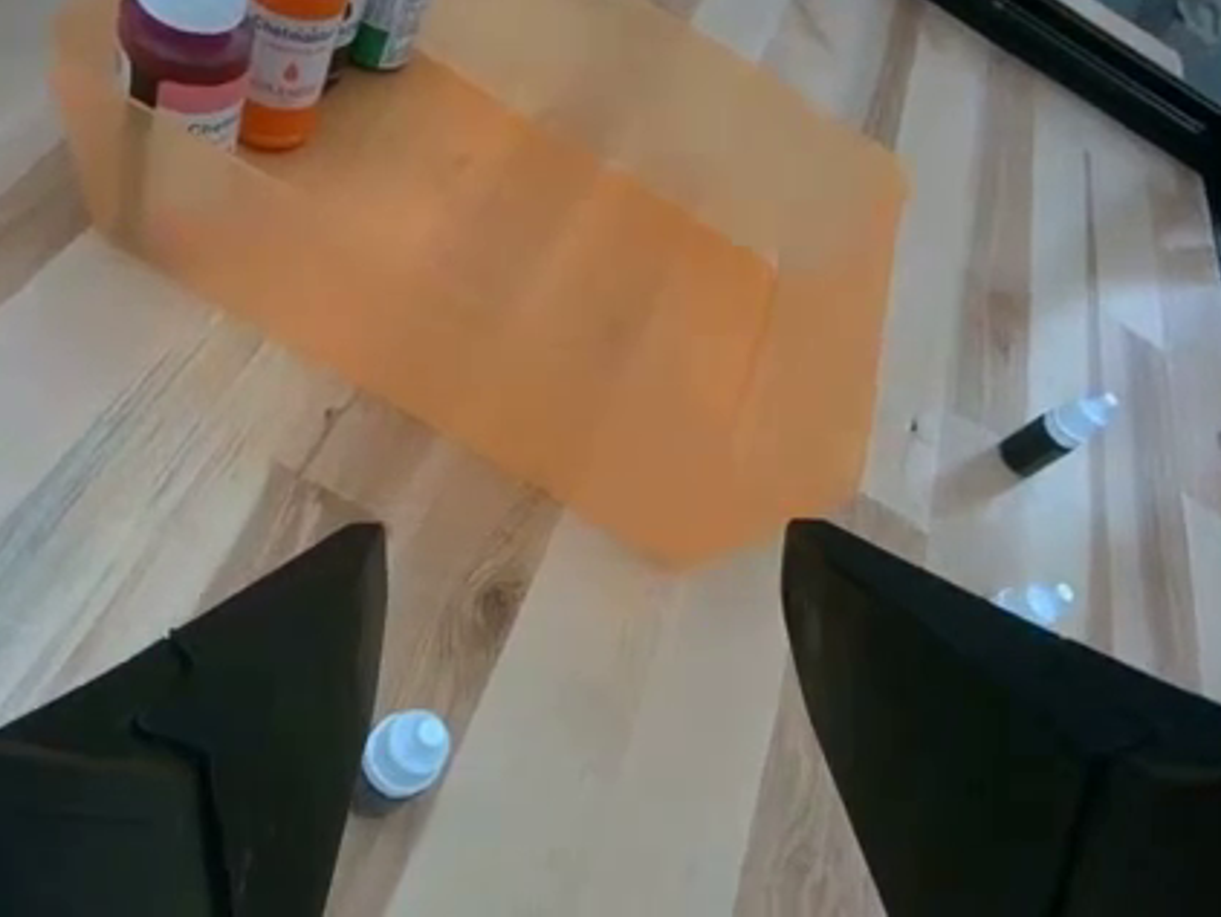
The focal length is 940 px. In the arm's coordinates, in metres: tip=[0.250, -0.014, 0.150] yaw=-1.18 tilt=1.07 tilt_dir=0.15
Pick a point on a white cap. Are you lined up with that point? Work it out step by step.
White cap: at (406, 744)
Going straight down, the gripper lands at: (289, 863)
Gap right in the image ~ 0.014 m
Gap up in the image ~ 0.018 m
Image right, in the arm's axes = (cos(yaw), sin(yaw)) = (cos(-1.18), sin(-1.18)) = (0.381, -0.925)
Image up, in the arm's axes = (-sin(yaw), cos(yaw)) = (0.925, 0.381)
Move = gap right * image right + gap up * image up = 0.014 * (0.381, -0.925) + 0.018 * (0.925, 0.381) = (0.022, -0.006) m
New position = tip + move = (0.250, -0.014) + (0.022, -0.006) = (0.272, -0.020) m
Distance to move = sqrt(0.022**2 + (-0.006)**2) = 0.023 m
Lined up (within 0.02 m)? 0.023 >= 0.02, so no
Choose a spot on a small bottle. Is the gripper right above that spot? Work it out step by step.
Small bottle: at (183, 33)
Going straight down, the gripper lands at: (289, 863)
Gap right in the image ~ -0.073 m
Gap up in the image ~ 0.170 m
Image right, in the arm's axes = (cos(yaw), sin(yaw)) = (cos(-1.18), sin(-1.18)) = (0.381, -0.925)
Image up, in the arm's axes = (-sin(yaw), cos(yaw)) = (0.925, 0.381)
Move = gap right * image right + gap up * image up = -0.073 * (0.381, -0.925) + 0.170 * (0.925, 0.381) = (0.129, 0.132) m
New position = tip + move = (0.250, -0.014) + (0.129, 0.132) = (0.379, 0.118) m
Distance to move = sqrt(0.129**2 + 0.132**2) = 0.185 m
Lined up (within 0.02 m)? 0.185 >= 0.02, so no
